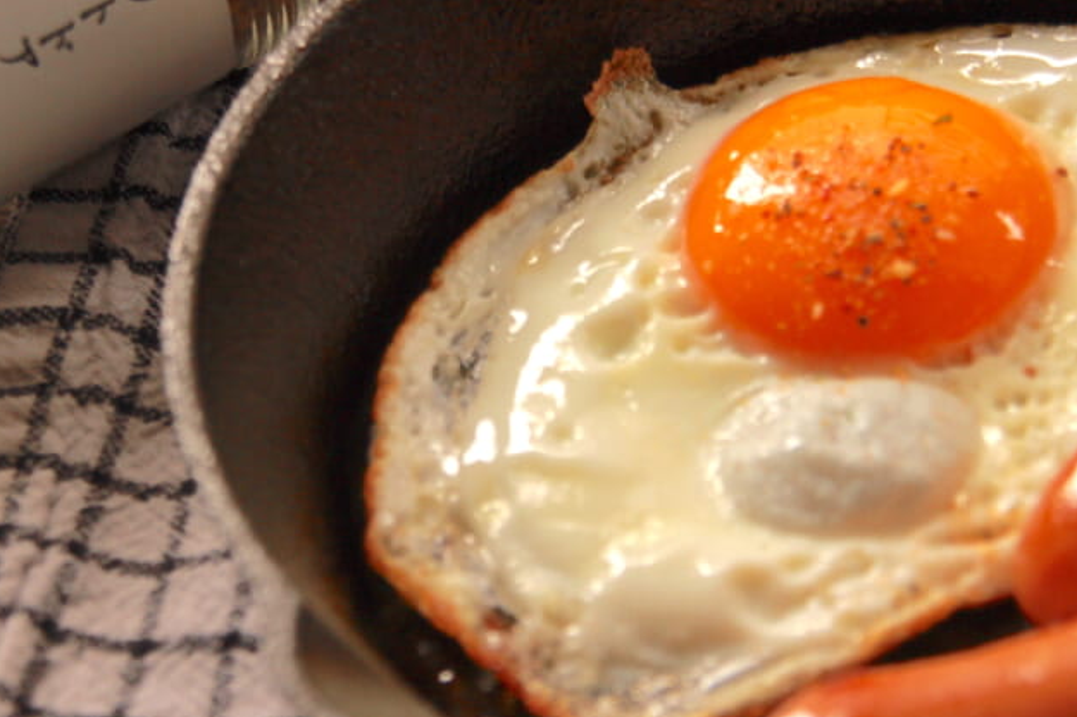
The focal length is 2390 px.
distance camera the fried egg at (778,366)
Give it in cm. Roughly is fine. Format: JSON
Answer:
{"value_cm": 26}
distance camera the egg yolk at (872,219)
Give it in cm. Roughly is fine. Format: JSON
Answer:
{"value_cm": 26}
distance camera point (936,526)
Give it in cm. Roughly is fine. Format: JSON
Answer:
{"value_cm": 24}
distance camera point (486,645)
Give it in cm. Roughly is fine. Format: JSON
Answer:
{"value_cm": 24}
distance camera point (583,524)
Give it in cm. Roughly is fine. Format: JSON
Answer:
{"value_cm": 25}
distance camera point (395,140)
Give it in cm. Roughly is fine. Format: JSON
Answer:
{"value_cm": 28}
